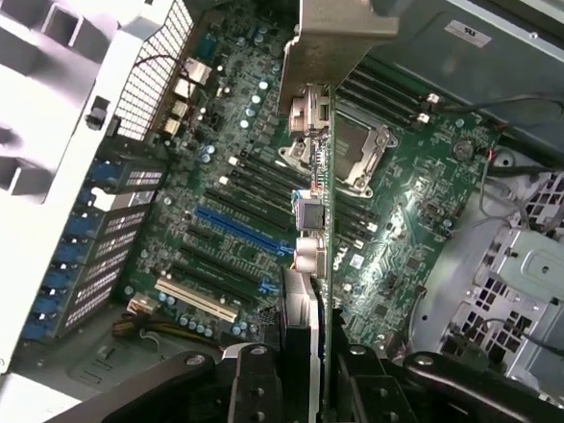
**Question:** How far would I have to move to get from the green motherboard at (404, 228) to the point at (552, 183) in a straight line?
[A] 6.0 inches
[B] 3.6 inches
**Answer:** A

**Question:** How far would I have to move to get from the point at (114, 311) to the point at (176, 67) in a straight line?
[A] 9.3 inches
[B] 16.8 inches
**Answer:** A

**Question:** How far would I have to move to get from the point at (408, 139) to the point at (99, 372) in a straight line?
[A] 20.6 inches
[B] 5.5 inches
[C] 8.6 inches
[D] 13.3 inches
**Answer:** D

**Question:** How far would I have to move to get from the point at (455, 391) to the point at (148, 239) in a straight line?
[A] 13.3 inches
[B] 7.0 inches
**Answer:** A

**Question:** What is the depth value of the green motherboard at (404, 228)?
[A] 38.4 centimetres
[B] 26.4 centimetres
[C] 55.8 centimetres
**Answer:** A

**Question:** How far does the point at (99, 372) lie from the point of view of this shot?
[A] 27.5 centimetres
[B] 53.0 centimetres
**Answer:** A

